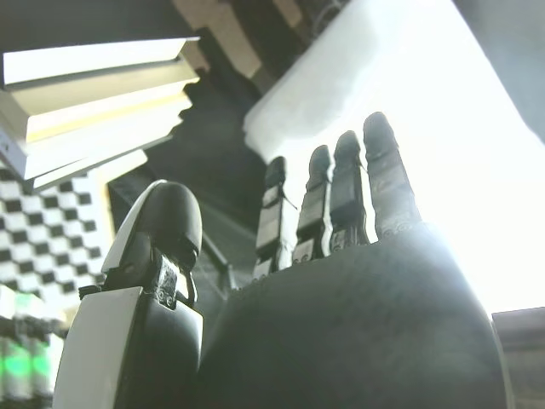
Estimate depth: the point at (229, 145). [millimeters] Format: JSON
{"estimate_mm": 1043}
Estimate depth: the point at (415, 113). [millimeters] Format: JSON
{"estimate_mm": 608}
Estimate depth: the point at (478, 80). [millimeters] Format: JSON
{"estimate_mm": 520}
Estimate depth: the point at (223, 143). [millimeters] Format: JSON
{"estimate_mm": 1040}
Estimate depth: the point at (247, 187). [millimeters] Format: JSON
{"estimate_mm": 1069}
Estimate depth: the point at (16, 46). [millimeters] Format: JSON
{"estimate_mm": 160}
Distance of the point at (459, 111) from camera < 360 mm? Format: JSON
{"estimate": false}
